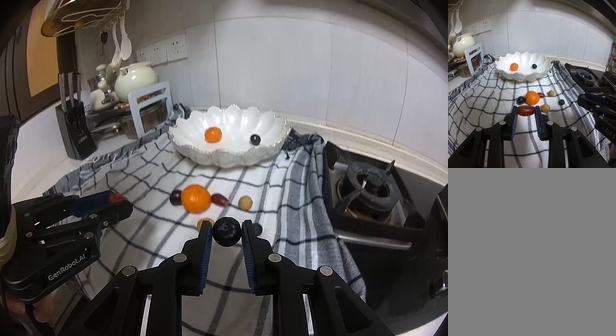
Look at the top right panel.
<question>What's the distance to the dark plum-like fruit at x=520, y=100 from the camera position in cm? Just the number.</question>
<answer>23.9</answer>
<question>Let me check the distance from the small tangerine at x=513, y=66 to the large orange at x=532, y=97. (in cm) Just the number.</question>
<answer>22.1</answer>
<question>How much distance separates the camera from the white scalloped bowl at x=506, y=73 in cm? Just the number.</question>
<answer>28.1</answer>
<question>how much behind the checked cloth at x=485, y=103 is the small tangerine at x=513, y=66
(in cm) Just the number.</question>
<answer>15.1</answer>
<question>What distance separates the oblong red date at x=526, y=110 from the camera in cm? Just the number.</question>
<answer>10.7</answer>
